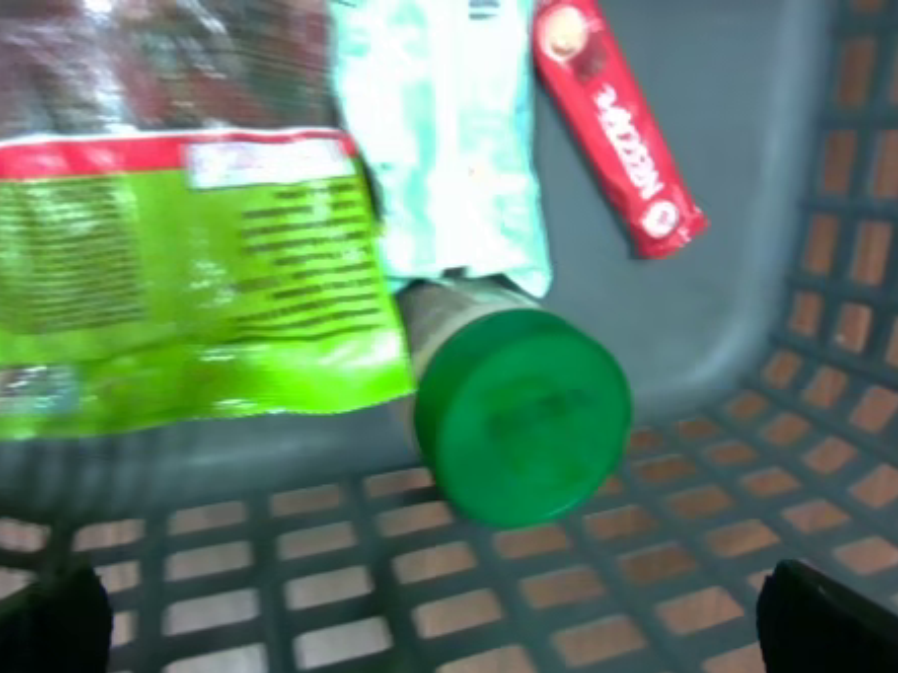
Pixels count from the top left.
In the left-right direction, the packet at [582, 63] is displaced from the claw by 5.4 centimetres right.
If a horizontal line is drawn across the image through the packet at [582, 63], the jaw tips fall below it.
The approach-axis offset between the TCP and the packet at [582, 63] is 19.7 centimetres.
